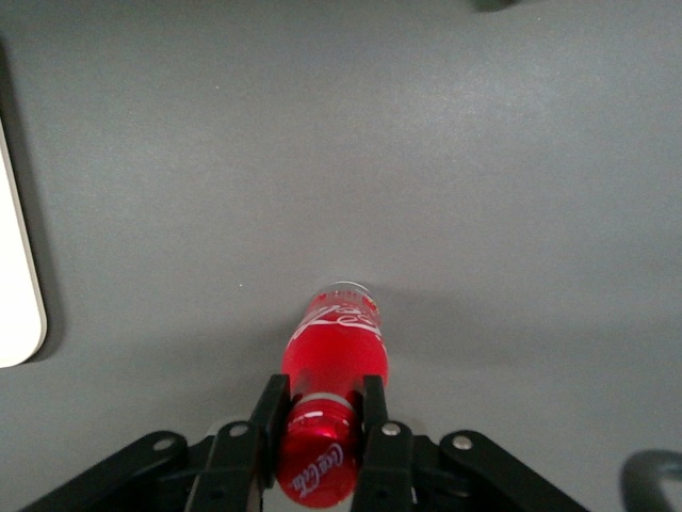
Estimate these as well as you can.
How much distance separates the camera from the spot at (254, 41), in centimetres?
28.2 cm from the camera.
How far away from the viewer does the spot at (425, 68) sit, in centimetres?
About 27.9 cm.
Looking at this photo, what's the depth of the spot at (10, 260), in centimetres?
I'd say 30.0 cm.
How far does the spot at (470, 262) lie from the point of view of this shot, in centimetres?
About 28.9 cm.
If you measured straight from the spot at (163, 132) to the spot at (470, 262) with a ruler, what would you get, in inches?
They're about 9.3 in apart.
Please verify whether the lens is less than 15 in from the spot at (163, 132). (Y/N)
Y
